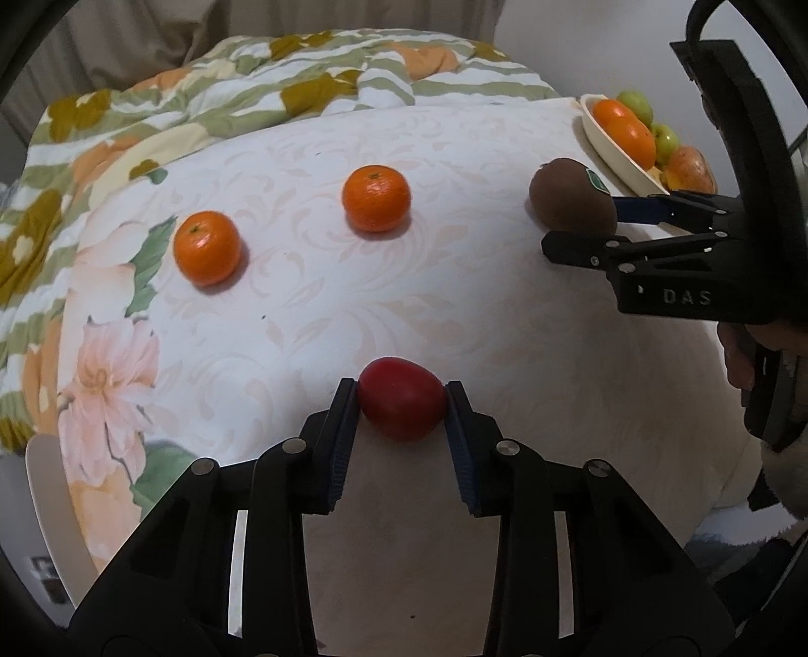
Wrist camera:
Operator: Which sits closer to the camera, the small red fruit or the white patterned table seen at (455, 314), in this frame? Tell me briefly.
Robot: The small red fruit, by the look of it.
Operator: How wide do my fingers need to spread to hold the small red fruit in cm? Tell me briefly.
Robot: About 3.4 cm.
